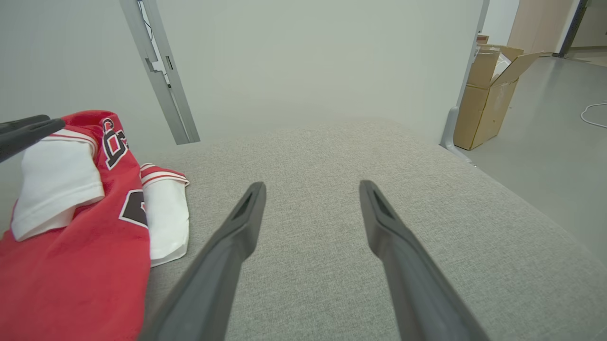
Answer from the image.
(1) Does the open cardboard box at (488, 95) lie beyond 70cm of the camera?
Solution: Yes.
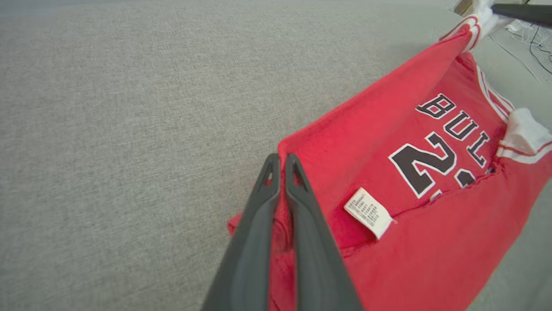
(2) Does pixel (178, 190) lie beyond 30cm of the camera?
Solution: No.
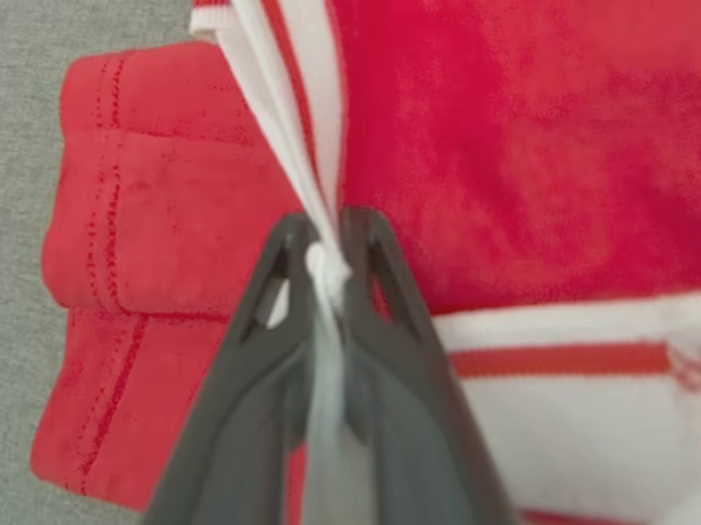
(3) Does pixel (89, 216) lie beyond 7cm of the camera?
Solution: Yes.
